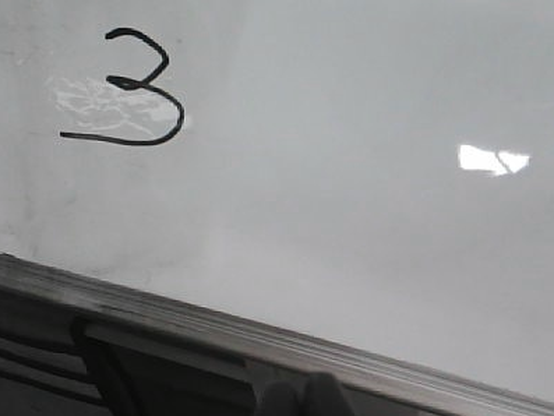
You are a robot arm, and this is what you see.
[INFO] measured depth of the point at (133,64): 35.3 centimeters
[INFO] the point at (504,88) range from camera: 28.7 centimeters
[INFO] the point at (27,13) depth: 37.2 centimeters
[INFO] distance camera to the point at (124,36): 35.2 centimeters
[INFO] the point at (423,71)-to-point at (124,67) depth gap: 5.6 centimeters
